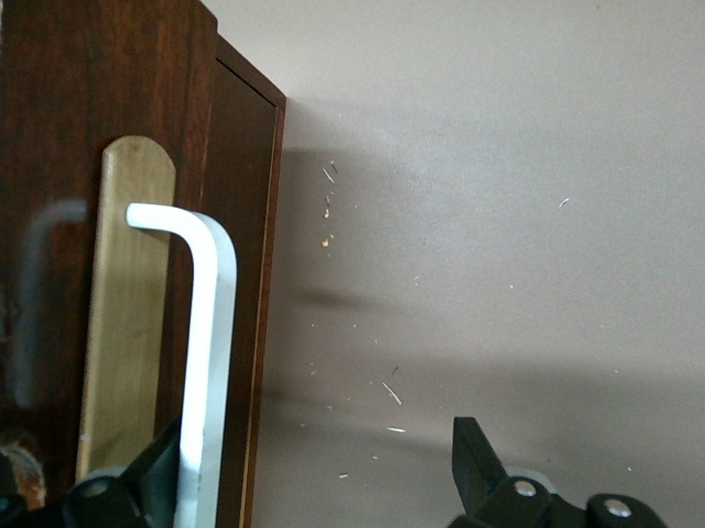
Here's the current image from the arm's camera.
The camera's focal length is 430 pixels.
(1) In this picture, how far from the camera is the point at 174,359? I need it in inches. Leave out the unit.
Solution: 6.1
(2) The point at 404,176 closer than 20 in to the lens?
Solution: yep
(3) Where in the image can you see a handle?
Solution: 209,329
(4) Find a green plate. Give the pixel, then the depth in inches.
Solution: not in view
